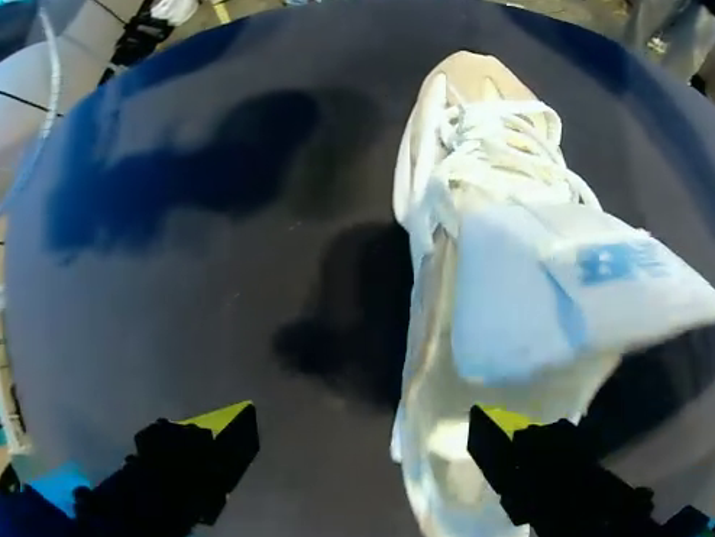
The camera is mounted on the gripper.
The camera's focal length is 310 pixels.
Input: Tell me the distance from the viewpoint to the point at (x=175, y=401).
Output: From the lens, the point at (x=175, y=401) is about 22.9 cm away.
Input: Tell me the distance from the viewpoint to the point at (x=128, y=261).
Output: From the lens, the point at (x=128, y=261) is about 24.2 cm away.
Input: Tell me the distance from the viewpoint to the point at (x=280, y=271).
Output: From the lens, the point at (x=280, y=271) is about 21.5 cm away.
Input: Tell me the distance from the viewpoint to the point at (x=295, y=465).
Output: From the lens, the point at (x=295, y=465) is about 20.9 cm away.
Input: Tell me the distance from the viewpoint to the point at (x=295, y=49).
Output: From the lens, the point at (x=295, y=49) is about 22.3 cm away.
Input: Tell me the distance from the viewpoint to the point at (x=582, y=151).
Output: From the lens, the point at (x=582, y=151) is about 18.4 cm away.
